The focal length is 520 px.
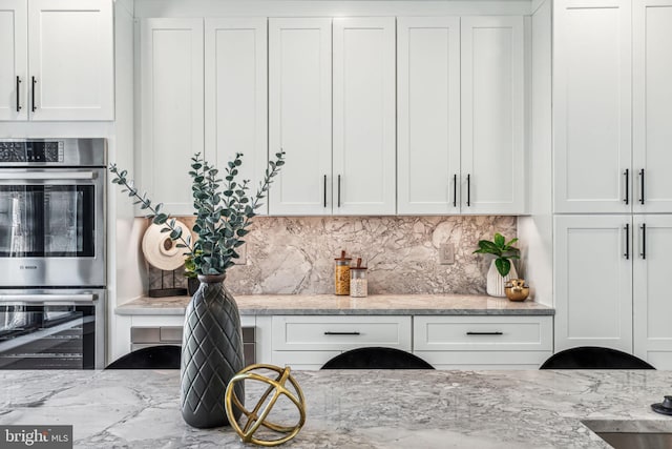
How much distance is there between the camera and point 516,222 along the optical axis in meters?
3.24

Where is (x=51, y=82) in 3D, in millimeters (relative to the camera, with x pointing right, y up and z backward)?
(-1467, 732, -2695)

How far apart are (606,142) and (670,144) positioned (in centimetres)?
32

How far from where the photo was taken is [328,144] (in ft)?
9.63

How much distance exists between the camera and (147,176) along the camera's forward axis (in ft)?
9.61

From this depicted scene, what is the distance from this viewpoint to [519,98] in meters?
2.93

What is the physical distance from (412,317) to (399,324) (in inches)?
2.9

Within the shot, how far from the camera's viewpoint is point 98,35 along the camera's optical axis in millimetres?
2689

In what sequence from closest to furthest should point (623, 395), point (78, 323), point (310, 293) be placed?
point (623, 395) < point (78, 323) < point (310, 293)

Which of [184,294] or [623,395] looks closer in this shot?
[623,395]

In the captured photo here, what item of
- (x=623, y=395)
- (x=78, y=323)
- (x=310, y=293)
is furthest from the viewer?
(x=310, y=293)

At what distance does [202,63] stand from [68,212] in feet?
3.54

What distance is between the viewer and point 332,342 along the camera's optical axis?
264 centimetres

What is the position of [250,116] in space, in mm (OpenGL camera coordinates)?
(-482, 610, -2941)

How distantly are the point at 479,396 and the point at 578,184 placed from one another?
5.89 ft

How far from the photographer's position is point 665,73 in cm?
267

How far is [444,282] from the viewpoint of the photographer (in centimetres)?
324

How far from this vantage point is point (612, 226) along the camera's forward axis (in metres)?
2.66

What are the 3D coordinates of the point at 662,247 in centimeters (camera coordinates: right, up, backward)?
(165, -12, -264)

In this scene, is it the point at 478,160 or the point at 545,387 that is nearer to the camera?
the point at 545,387

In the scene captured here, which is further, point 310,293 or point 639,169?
point 310,293

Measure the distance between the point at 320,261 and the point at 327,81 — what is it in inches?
42.4

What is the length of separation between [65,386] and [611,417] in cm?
129
